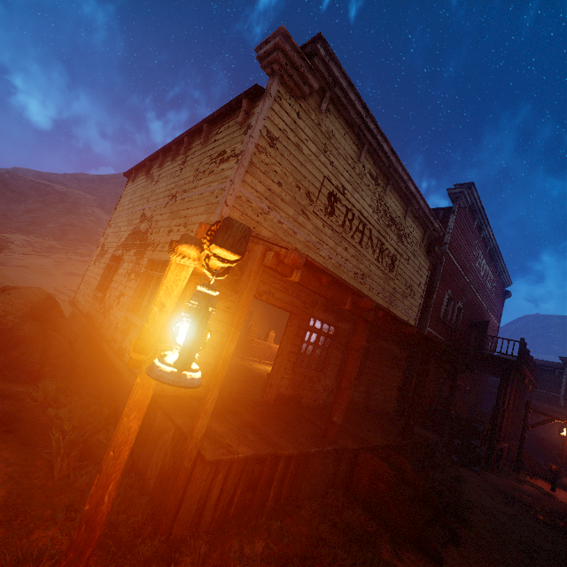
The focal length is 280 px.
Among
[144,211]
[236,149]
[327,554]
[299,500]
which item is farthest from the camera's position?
[144,211]

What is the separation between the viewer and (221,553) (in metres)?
2.87

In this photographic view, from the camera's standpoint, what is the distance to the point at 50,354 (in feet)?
21.0

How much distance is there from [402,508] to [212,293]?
19.9 ft

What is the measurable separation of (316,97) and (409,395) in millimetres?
12132

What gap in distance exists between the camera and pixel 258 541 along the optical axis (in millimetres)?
3195

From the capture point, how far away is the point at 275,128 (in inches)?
236

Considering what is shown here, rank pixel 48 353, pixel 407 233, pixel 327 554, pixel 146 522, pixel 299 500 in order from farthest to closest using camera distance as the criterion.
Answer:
pixel 407 233 > pixel 48 353 > pixel 299 500 > pixel 327 554 > pixel 146 522

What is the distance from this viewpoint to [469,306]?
17.6 meters

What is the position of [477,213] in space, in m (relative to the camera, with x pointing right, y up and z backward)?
(11.02, 3.99, -16.06)

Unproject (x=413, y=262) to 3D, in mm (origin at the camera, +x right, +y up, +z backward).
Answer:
(5150, 826, -11250)

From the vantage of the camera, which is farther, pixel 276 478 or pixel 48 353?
pixel 48 353

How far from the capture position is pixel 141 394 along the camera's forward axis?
2357 millimetres

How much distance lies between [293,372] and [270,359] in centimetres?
661

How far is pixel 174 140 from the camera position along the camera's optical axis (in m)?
8.69

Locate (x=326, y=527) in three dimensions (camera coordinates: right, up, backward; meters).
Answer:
(0.67, -3.83, -4.45)

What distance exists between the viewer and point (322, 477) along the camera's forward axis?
5.21 m

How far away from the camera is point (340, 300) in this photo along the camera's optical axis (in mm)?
4691

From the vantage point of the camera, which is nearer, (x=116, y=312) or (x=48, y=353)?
(x=48, y=353)

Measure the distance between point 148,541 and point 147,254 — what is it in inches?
236

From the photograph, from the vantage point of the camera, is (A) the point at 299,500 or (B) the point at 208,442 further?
(A) the point at 299,500

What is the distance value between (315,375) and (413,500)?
3.27 metres

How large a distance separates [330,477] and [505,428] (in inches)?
603
